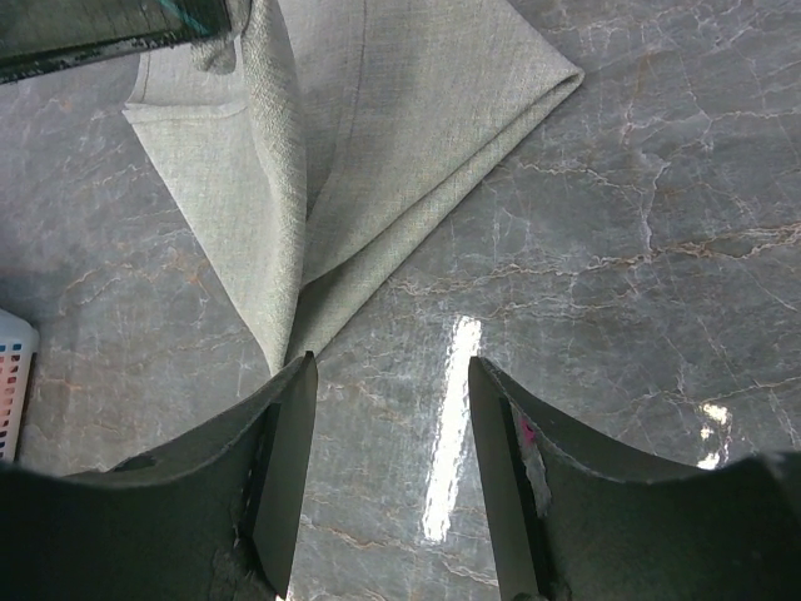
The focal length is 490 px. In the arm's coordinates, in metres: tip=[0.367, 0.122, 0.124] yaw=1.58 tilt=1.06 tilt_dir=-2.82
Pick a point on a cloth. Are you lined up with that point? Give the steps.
Cloth: pixel (321, 144)
Spot straight below the gripper: (500, 363)
Gap right in the image ≈ -0.108 m
Gap up in the image ≈ 0.137 m
Image right, in the arm's axes = (cos(yaw), sin(yaw)) = (cos(1.58), sin(1.58)) = (-0.009, 1.000)
Image up, in the arm's axes = (-sin(yaw), cos(yaw)) = (-1.000, -0.009)
Move = gap right × image right + gap up × image up = -0.108 × (-0.009, 1.000) + 0.137 × (-1.000, -0.009) = (-0.136, -0.109) m
Target = tip + move = (0.367, 0.122) + (-0.136, -0.109) = (0.231, 0.013) m
Length of the move = √((-0.136)² + (-0.109)²) = 0.174 m
Lined up (within 0.02 m)? 0.174 ≥ 0.02, so no
